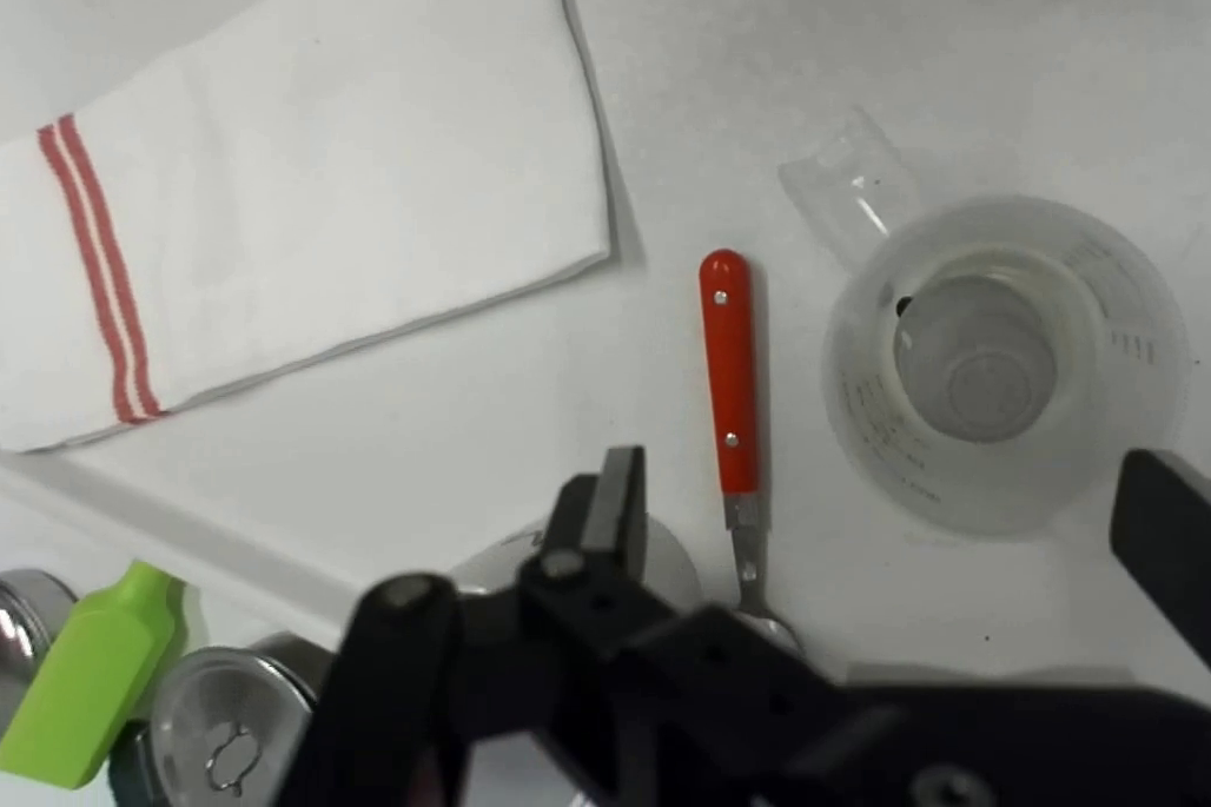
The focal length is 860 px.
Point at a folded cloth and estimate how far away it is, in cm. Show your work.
Location: (348, 183)
Edge pixels: (215, 31), (327, 356)
Span in pixels = √((327 − 215)² + (356 − 31)²) = 344 px
Real span ≈ 14.5 cm
Distance = focal length × real span ÷ span in pixels = 860 × 14.5 ÷ 344 = 36.2 cm
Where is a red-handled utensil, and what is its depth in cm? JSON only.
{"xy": [730, 372], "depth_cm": 30.6}
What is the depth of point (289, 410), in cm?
38.1
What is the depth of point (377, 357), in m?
0.364
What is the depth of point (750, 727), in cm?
8.3
